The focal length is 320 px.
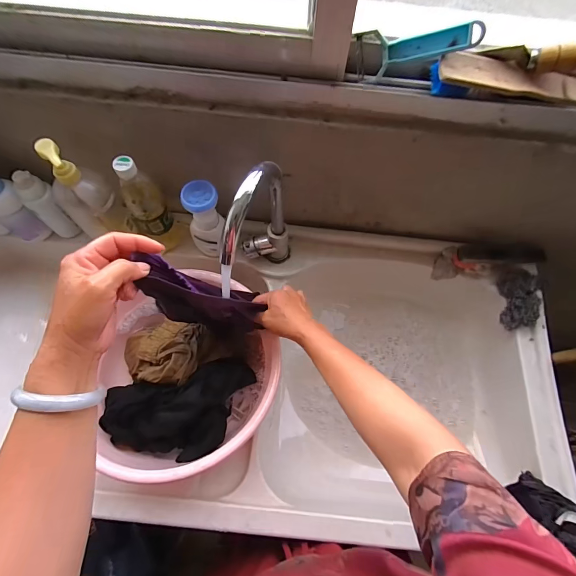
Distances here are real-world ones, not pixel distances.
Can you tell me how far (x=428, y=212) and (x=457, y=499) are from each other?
528 mm

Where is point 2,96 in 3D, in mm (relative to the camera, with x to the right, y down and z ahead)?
(-440, -295, 499)

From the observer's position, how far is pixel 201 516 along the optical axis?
1.772 feet

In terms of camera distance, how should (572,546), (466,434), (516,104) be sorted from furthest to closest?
(466,434) → (572,546) → (516,104)

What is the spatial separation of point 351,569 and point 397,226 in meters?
0.60

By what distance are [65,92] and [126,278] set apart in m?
0.39

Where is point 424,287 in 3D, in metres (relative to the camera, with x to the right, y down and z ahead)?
(0.329, -0.001, 0.780)

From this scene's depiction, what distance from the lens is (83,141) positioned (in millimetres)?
529

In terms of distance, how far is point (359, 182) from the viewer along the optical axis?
0.64 metres

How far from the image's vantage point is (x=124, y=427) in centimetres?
56.2

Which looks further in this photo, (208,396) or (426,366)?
(426,366)

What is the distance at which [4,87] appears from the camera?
49.3 centimetres

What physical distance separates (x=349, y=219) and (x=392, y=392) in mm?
431

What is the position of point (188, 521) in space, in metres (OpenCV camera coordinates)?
(-0.165, 0.387, 0.537)

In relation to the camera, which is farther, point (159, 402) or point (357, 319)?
point (357, 319)

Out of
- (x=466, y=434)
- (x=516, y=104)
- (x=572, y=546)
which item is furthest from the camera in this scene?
(x=466, y=434)

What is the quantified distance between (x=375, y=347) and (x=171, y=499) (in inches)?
20.91

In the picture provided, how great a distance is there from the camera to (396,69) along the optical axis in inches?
18.01

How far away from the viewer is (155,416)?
1.799 ft

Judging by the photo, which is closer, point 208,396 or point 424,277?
point 208,396

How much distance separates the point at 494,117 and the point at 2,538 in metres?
0.70

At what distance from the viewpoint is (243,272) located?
2.389 feet

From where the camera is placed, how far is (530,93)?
43.7 centimetres
